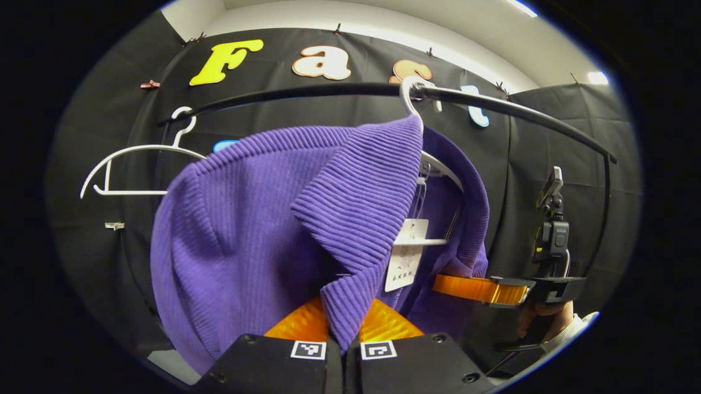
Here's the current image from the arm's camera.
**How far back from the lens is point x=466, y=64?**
Roughly 87.9 cm from the viewpoint.

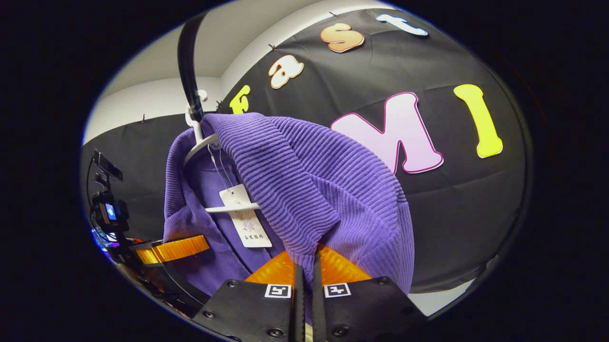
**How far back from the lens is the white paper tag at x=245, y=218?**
Roughly 14.0 cm from the viewpoint.

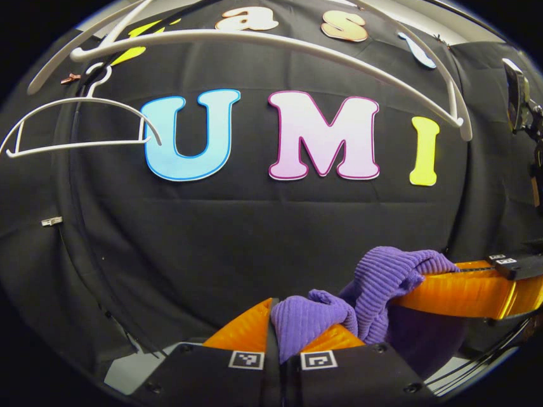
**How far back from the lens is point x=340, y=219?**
Roughly 56.5 cm from the viewpoint.

